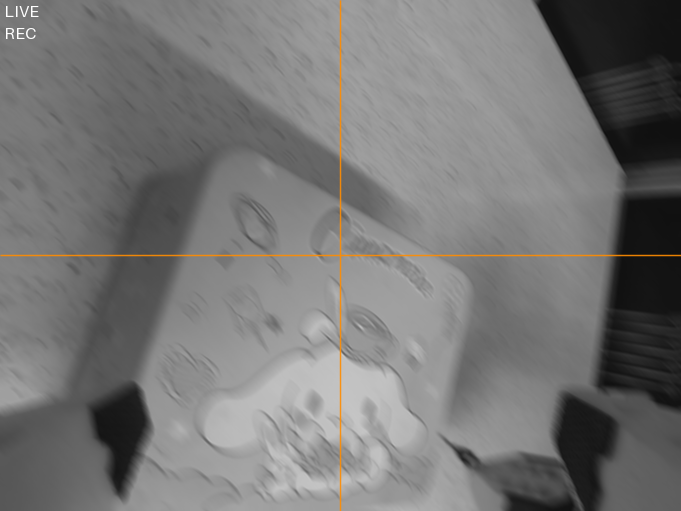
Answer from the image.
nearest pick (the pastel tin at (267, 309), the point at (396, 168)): The pastel tin at (267, 309).
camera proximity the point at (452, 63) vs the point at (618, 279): The point at (452, 63).
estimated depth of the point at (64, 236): 17.1 cm.
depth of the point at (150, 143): 19.3 cm.
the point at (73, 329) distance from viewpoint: 17.4 cm.
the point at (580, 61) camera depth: 56.2 cm.
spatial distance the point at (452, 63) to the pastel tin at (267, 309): 30.9 cm.
